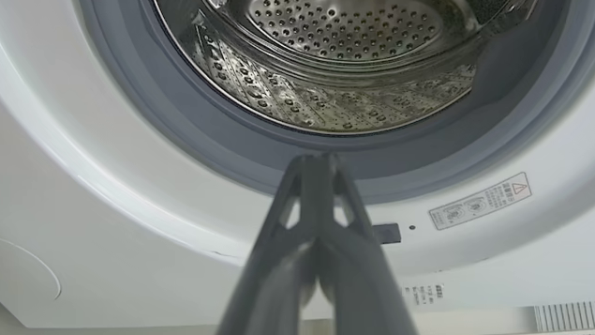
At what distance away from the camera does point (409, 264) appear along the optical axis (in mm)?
412

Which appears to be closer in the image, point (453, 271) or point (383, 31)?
point (453, 271)

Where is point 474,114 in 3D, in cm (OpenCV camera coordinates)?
(13.9, -4.2, 35.3)

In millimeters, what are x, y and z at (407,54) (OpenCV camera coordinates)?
(178, -185, 732)

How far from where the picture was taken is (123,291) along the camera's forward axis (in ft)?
1.600

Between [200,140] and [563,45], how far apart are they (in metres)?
0.270

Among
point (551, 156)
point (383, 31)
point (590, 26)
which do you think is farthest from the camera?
point (383, 31)

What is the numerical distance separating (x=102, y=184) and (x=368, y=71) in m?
0.488

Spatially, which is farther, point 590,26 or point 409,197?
point 409,197

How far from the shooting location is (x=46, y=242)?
45.3cm

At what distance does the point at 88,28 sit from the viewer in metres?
0.324

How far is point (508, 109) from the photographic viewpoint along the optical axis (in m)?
0.319

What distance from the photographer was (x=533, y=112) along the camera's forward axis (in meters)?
0.311

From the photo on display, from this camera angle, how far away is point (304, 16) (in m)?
0.715

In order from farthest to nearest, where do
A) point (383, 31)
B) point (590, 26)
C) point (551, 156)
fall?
point (383, 31) > point (551, 156) > point (590, 26)

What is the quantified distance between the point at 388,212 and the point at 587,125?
16.6cm

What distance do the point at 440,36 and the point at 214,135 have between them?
18.73 inches

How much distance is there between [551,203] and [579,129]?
67 mm

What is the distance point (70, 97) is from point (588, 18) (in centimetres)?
36.9

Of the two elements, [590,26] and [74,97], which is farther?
[74,97]

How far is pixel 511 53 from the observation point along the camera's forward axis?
33.2 centimetres

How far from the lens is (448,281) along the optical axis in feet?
1.327

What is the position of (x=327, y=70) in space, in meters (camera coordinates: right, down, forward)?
(0.050, -0.162, 0.758)
